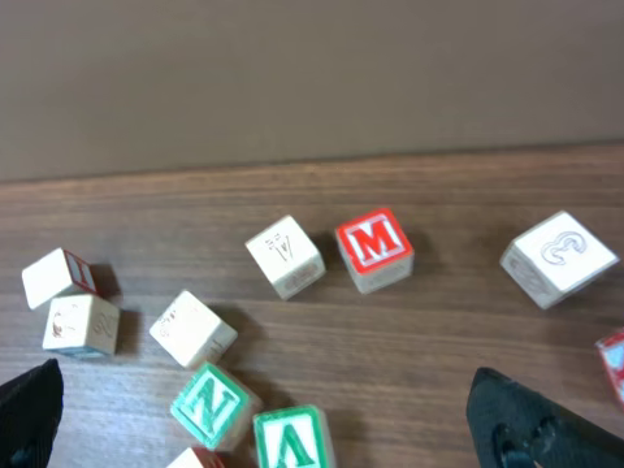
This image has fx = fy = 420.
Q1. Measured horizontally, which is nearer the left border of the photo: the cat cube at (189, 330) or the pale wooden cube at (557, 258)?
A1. The cat cube.

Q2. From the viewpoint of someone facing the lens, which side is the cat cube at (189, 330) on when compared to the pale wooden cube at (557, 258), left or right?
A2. Right.

